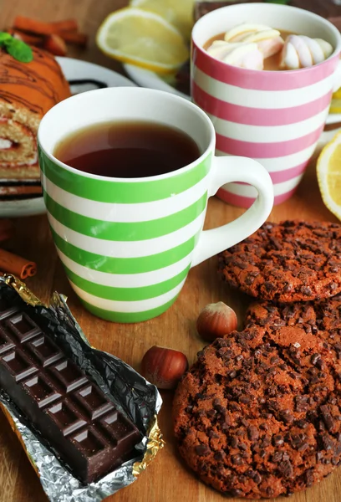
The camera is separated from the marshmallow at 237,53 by 553 mm.
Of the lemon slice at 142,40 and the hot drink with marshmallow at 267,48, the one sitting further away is the lemon slice.
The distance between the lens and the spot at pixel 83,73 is 668 mm.
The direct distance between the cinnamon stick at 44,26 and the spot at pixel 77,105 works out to 257 mm.
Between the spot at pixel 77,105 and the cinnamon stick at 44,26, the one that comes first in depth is the spot at pixel 77,105.
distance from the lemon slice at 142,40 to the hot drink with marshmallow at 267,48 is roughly 166 mm
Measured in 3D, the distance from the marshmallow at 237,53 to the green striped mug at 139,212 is 138 mm.
